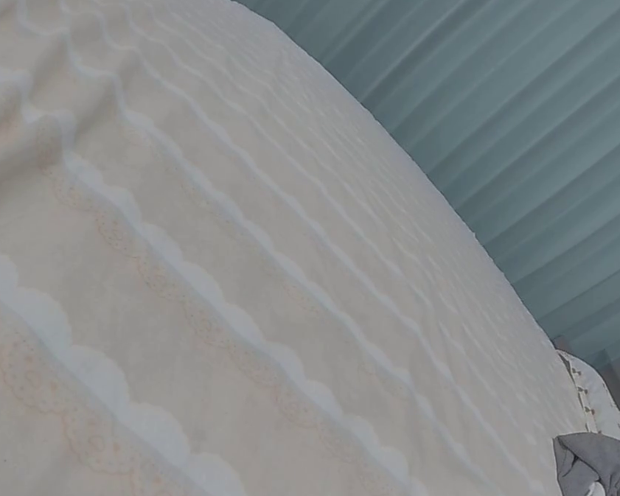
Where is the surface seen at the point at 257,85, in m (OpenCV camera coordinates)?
(-0.062, -0.213, 0.499)

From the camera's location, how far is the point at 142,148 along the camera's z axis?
0.728 ft

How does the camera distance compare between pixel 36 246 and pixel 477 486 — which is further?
pixel 477 486

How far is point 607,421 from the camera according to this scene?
0.914 metres

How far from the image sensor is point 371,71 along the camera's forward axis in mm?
1524

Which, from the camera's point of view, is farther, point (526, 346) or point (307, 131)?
point (526, 346)

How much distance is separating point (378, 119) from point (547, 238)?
0.809 m

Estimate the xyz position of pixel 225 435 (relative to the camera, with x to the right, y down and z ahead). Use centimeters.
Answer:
(-3.2, 7.1, 13.1)

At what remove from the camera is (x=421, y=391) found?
10.56 inches

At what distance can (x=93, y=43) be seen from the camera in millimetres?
274

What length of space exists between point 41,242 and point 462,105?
1.588 m

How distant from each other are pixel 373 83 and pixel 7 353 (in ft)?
5.351

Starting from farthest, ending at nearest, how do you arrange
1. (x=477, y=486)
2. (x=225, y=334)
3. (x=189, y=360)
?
(x=477, y=486)
(x=225, y=334)
(x=189, y=360)

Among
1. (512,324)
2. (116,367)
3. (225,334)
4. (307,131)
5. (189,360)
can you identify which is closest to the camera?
(116,367)

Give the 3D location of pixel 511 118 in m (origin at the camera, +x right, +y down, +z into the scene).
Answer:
(0.748, -0.518, 1.411)

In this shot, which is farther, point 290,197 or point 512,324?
point 512,324

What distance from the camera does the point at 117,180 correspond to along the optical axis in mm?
187

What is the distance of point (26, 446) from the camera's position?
7.9 centimetres

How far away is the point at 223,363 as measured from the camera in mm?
156

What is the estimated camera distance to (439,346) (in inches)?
13.87

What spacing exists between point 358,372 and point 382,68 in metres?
1.526

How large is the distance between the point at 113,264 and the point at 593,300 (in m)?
1.851

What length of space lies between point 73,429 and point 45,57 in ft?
0.785
